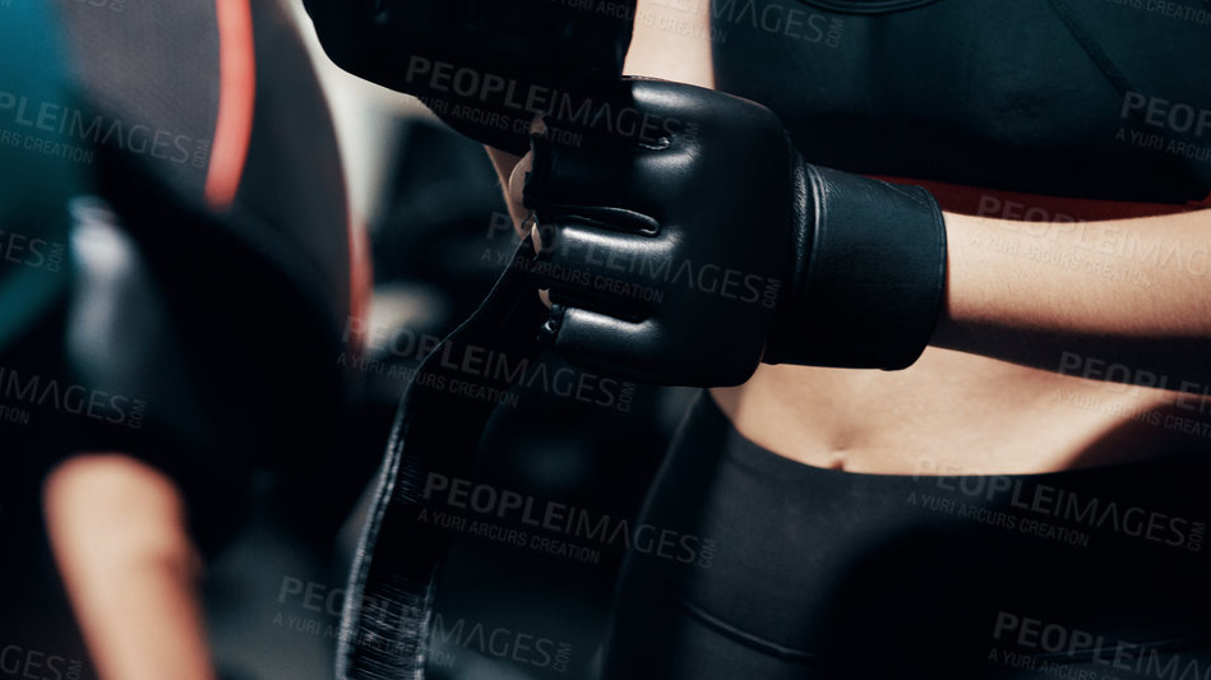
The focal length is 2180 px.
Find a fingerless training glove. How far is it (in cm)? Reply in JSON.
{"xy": [724, 248], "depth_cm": 101.4}
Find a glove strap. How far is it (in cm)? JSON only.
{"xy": [407, 517], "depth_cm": 108.5}
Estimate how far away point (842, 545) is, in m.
1.180
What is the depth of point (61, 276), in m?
1.043
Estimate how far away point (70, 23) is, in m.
1.002
